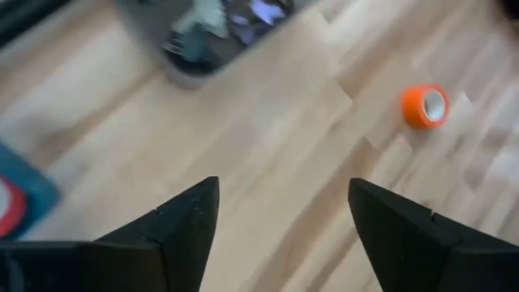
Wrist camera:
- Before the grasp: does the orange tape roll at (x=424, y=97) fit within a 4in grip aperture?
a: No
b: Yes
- b
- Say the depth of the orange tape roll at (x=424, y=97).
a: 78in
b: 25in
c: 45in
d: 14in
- d
